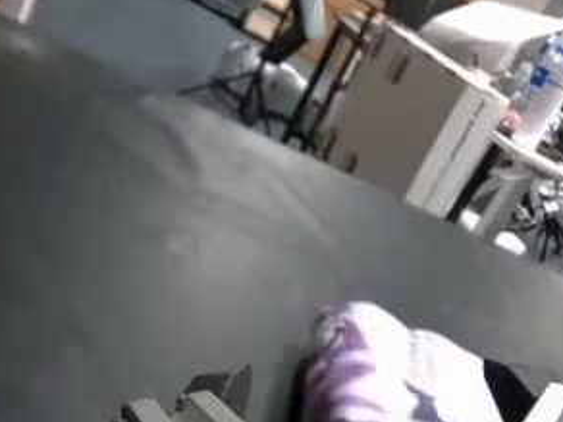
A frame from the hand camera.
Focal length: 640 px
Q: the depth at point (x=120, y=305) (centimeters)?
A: 26.8
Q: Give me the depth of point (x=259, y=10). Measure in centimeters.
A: 565.2
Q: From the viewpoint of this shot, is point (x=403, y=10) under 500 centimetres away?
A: Yes.
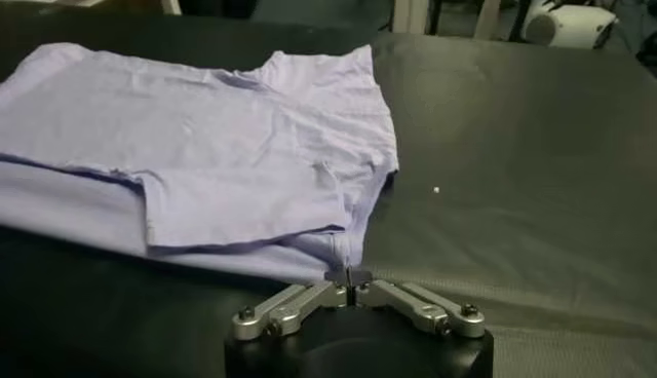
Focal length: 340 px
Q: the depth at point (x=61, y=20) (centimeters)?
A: 63.5
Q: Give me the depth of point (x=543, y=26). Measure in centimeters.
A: 223.9
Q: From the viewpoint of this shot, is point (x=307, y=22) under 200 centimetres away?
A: No.
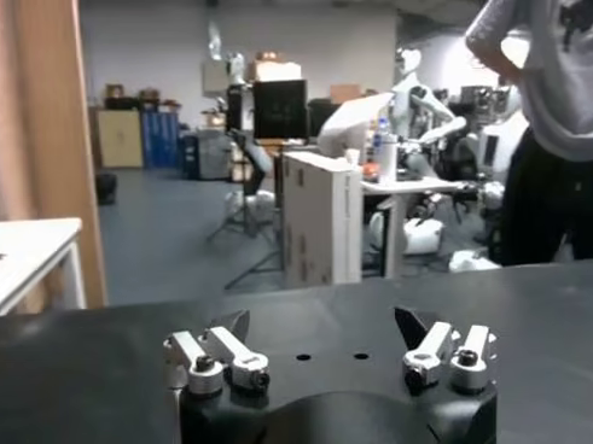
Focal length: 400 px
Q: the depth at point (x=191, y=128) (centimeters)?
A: 682.8
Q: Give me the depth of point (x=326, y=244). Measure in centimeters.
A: 145.8
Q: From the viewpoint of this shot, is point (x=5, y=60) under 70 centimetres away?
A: No.
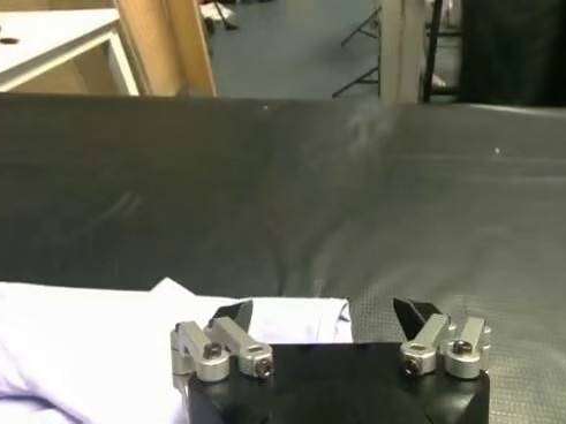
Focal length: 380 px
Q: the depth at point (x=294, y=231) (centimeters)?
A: 32.7
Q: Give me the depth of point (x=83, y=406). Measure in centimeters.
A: 21.6
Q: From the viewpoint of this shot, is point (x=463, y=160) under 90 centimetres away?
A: Yes.
